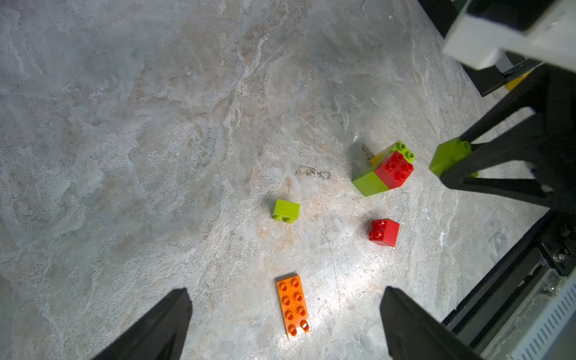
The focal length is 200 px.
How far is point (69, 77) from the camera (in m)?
0.277
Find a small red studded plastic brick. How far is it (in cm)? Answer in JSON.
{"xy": [382, 235], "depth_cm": 27.8}
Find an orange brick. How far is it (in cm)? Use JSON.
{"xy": [292, 301], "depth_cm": 25.9}
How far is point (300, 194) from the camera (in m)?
0.300
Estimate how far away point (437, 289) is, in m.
0.306
